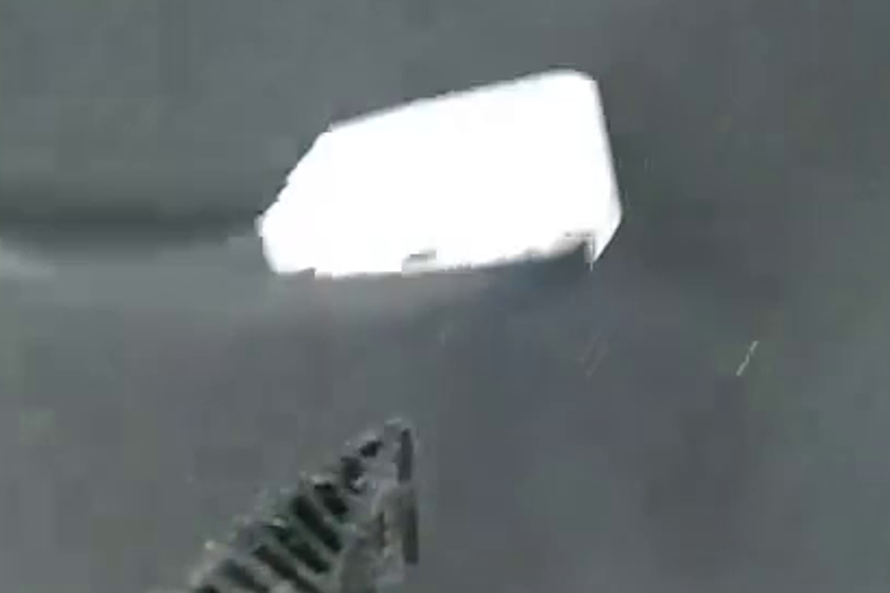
Tell me if the lone socket is wider than 0.6 inches. Reply YES or NO.
=> YES.
What's the camera's distance to the lone socket? Report lengths in inches. Roughly is fine.
=> 7
